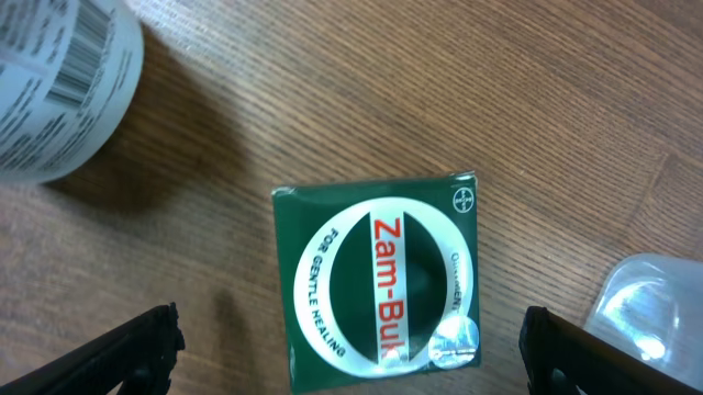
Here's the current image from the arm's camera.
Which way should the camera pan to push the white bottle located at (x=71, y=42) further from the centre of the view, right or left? right
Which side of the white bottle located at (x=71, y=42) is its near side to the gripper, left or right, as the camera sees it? right
